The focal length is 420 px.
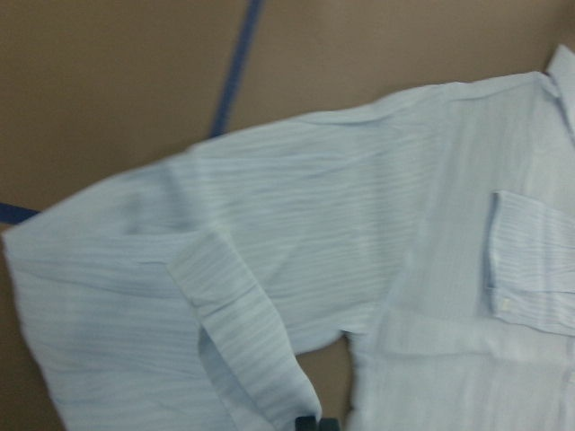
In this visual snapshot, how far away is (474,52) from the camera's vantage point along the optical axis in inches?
16.73

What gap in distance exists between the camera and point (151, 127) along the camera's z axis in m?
0.264

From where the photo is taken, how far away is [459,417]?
0.350m

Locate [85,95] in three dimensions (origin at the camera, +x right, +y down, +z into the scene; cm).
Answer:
(-11.9, -7.2, 24.5)

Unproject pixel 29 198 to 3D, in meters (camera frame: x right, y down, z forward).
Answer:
(-0.143, -0.011, 0.230)

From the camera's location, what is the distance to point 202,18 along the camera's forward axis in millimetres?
282

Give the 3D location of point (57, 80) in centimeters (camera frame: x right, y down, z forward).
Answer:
(-13.1, -7.9, 23.8)

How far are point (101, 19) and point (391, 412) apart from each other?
34.4 centimetres

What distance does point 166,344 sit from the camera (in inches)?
9.63

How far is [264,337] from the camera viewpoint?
0.571ft

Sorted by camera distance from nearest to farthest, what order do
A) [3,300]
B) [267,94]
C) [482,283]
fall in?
[3,300]
[267,94]
[482,283]

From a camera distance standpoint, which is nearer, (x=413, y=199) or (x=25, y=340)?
(x=25, y=340)

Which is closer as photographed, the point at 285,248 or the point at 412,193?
the point at 285,248

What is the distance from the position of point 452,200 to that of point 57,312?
1.018 ft

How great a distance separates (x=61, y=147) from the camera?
239 millimetres

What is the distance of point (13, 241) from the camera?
224 mm

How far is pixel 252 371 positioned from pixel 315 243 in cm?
13.9

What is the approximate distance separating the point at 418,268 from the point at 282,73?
18.9 cm

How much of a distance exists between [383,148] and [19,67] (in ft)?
0.823

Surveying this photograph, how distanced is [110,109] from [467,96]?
1.060 ft

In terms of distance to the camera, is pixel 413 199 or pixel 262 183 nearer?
pixel 262 183

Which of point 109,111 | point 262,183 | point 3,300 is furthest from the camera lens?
point 262,183

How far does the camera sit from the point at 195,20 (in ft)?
0.918
